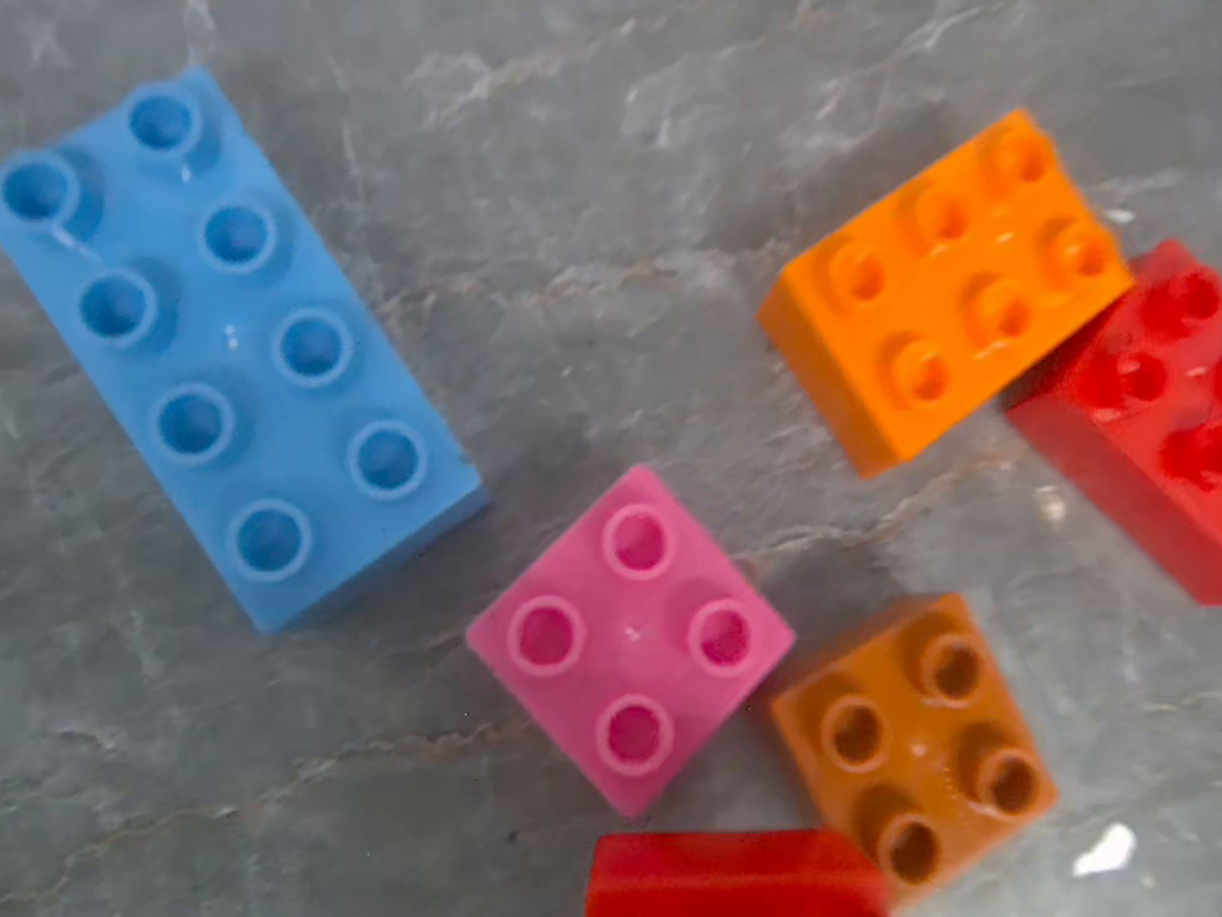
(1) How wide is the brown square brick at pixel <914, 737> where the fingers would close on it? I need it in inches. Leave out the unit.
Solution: 1.2
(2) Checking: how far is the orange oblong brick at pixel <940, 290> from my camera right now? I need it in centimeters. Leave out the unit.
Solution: 12.4
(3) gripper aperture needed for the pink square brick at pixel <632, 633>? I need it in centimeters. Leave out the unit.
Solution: 3.2
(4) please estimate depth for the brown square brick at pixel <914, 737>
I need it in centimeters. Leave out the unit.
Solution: 11.5
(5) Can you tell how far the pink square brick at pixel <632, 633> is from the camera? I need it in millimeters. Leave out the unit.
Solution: 111
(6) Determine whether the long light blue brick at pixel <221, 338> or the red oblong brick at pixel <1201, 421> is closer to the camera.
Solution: long light blue brick
